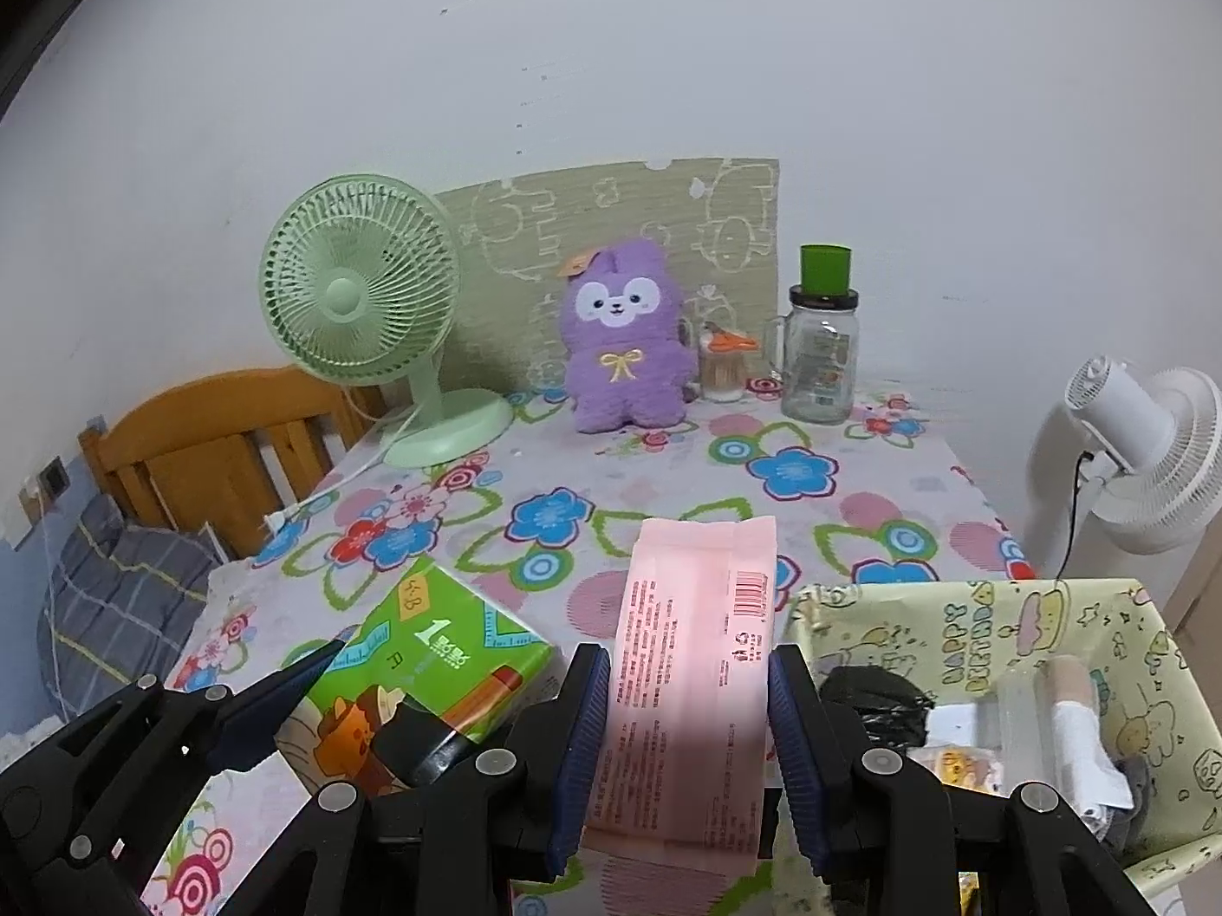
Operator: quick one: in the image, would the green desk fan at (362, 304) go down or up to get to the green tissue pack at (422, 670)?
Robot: Down.
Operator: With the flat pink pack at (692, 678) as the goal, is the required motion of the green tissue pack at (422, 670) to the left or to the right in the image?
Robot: Right.
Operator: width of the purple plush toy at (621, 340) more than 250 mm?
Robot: No.
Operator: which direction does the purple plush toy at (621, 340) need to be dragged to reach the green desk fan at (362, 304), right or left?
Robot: Left.
